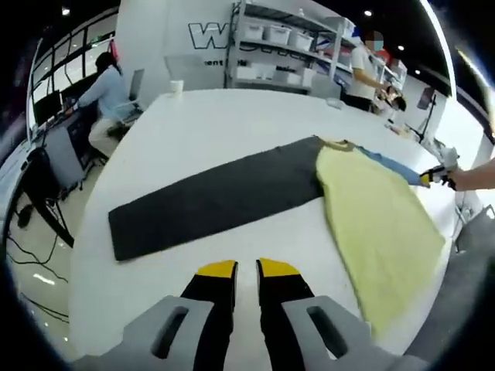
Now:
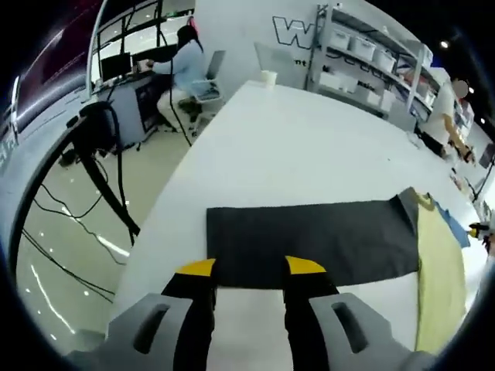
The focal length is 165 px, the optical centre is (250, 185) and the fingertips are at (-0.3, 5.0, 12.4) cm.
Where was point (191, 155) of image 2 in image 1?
[107, 172]
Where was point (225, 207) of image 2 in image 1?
[119, 207]
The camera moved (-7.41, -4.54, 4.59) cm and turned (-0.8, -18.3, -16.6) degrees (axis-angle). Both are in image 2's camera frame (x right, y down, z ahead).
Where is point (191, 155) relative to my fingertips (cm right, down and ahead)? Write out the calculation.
Match in image 1: (107, 172)
Lens distortion: too large to triangulate
Estimated depth ≈ 25.7 cm
Right of the camera ≈ -9.8 cm
Down from the camera ≈ -4.9 cm
Offset = (right, down, depth) - fingertips = (-9.8, -4.9, 25.7) - (-0.3, 5.0, 12.4) = (-9.5, -9.9, 13.3) cm
Between the fingers? no
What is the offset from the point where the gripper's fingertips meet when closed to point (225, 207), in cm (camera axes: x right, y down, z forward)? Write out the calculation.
Match in image 1: (119, 207)
Lens distortion: too large to triangulate
Estimated depth ≈ 18.9 cm
Right of the camera = (x - centre x) * depth / focal length = (225 - 250) * 18.9 / 165 = -2.9 cm
Down from the camera = (y - centre y) * depth / focal length = (207 - 185) * 18.9 / 165 = 2.5 cm
Offset = (right, down, depth) - fingertips = (-2.9, 2.5, 18.9) - (-0.3, 5.0, 12.4) = (-2.6, -2.5, 6.5) cm
Between the fingers? no
